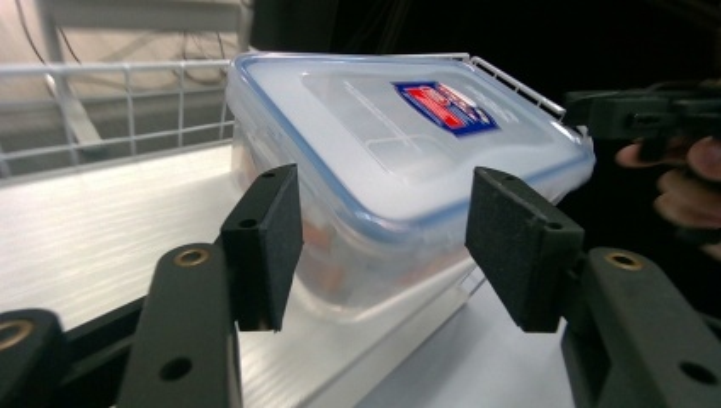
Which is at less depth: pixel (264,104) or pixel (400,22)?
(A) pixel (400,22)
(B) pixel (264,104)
B
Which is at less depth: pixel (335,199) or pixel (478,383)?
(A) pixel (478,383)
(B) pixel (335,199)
B
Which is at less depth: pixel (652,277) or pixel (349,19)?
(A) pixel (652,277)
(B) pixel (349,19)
A
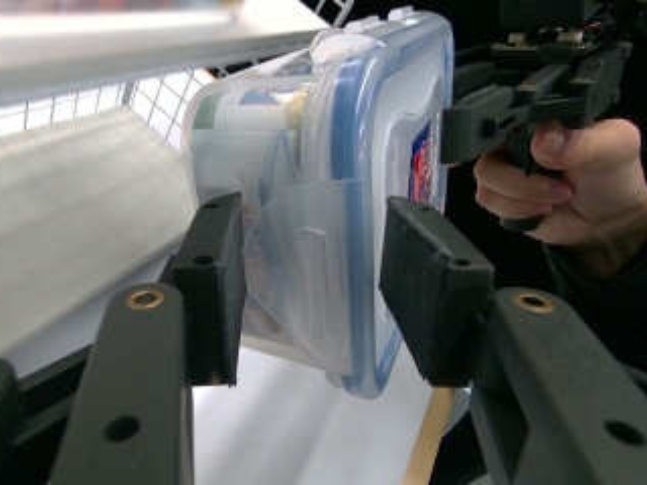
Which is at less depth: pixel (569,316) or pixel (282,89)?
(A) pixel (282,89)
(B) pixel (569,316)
B
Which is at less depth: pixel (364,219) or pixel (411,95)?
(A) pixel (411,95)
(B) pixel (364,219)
B
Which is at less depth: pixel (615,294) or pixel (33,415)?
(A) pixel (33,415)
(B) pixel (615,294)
A
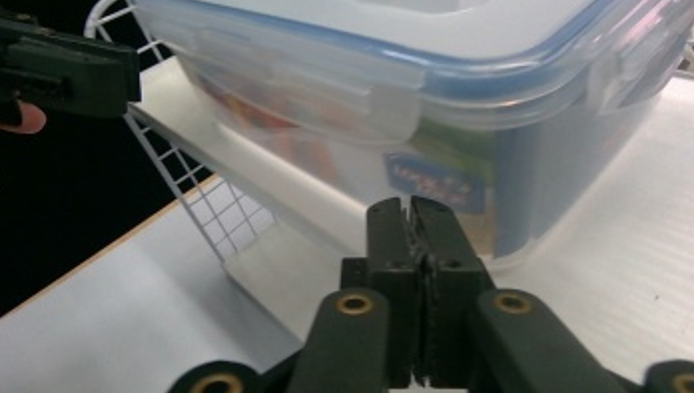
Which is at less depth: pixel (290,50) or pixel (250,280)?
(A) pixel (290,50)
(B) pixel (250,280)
A
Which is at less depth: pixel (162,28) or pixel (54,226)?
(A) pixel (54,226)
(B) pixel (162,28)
B
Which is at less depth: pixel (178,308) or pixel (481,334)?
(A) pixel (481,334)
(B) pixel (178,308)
A
